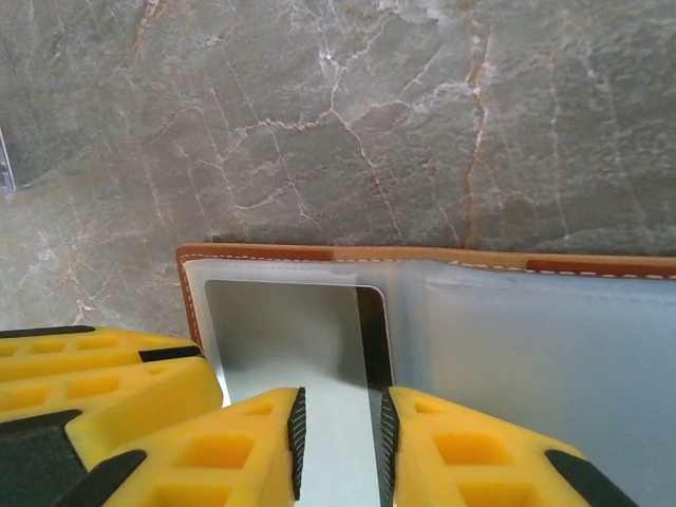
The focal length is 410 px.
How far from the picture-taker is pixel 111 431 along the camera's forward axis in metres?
0.079

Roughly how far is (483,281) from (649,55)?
45 millimetres

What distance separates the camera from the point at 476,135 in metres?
0.079

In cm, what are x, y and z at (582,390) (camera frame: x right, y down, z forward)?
(4.6, 2.7, 7.8)

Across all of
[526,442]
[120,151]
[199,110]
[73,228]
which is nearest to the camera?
[526,442]

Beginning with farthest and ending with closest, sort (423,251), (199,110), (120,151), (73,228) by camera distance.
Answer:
1. (73,228)
2. (120,151)
3. (199,110)
4. (423,251)

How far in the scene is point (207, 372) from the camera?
0.108 m

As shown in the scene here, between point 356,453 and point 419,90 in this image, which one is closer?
point 419,90

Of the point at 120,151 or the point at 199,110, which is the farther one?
the point at 120,151

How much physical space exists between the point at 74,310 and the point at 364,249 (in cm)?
16.7

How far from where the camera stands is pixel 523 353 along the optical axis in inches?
3.21

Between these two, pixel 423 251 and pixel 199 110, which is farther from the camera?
pixel 199 110

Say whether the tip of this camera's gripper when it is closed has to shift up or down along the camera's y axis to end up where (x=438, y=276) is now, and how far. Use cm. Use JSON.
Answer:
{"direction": "up", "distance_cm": 3.0}

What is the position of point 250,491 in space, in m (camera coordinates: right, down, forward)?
(-0.012, 0.032, 0.054)

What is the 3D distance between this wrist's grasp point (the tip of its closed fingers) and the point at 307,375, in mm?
18

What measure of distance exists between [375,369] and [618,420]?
49 mm

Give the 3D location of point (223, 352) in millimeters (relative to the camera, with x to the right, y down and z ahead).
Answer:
(-35, 30, 123)

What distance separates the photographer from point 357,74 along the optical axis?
8.8cm

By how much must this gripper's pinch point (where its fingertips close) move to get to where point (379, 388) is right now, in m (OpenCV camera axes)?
(0.009, -0.002, 0.006)

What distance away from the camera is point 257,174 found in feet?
0.363

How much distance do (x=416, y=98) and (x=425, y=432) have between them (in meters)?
0.063

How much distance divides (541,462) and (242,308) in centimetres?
8.0

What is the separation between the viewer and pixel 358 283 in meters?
0.095

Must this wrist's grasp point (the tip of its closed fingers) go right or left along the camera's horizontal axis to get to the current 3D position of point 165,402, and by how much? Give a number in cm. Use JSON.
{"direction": "left", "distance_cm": 4.0}

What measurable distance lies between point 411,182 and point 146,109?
3.57 inches

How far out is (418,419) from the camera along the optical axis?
0.240 ft

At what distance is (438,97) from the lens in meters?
0.080
